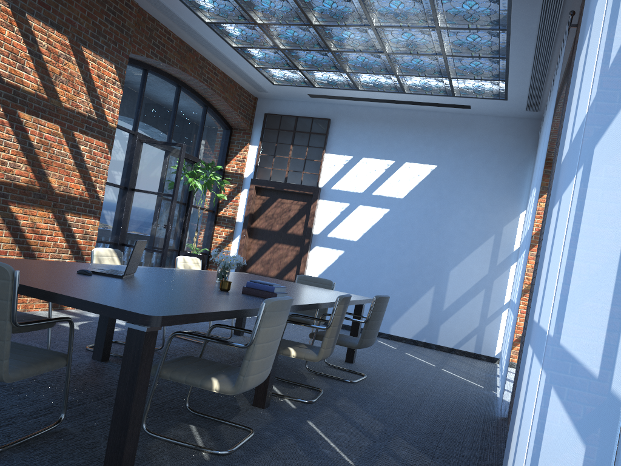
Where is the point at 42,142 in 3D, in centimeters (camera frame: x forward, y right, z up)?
(592, -295, 123)

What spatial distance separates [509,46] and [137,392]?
5.79 metres

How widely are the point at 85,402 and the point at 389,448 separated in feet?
6.67

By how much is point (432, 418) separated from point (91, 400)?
108 inches

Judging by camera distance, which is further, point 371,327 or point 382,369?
point 382,369

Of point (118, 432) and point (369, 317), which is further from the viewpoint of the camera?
point (369, 317)

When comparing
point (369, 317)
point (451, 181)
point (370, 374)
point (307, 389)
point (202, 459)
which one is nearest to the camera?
point (202, 459)

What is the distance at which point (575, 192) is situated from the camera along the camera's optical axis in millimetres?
1964

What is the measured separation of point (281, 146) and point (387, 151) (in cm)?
202

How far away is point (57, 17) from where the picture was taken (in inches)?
230

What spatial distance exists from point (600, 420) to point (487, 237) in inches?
326

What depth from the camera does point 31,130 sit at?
576 centimetres

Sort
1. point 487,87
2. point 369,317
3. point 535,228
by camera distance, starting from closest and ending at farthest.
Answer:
point 369,317 < point 487,87 < point 535,228

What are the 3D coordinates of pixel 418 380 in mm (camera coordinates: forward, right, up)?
(6187, 1239, -1446)

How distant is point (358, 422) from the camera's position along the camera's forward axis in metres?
4.12

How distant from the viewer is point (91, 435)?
2.99 m

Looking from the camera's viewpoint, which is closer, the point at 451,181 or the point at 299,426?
the point at 299,426

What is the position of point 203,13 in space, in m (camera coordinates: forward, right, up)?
(6.92, -1.38, 3.10)

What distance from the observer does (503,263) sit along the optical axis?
8.73m

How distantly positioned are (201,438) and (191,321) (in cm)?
95

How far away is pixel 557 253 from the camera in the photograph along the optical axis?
2.21 metres

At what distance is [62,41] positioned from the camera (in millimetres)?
5942

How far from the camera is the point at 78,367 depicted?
426cm
